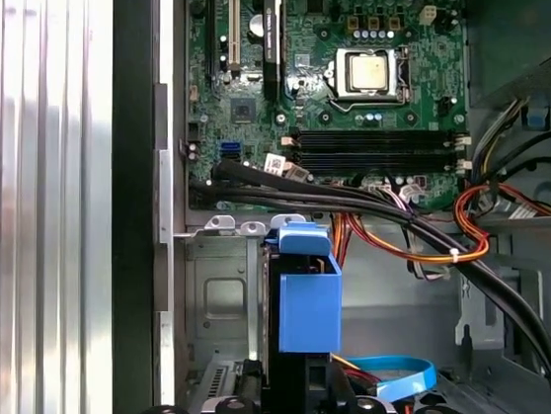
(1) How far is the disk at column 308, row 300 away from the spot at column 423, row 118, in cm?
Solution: 27.6 cm
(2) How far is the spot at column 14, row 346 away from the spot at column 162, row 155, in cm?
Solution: 27.9 cm
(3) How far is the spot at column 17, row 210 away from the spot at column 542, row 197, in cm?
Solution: 47.4 cm
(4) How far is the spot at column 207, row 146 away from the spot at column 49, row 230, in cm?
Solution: 16.2 cm
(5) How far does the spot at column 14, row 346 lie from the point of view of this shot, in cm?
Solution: 33.8 cm
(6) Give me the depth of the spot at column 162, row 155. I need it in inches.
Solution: 7.3 in
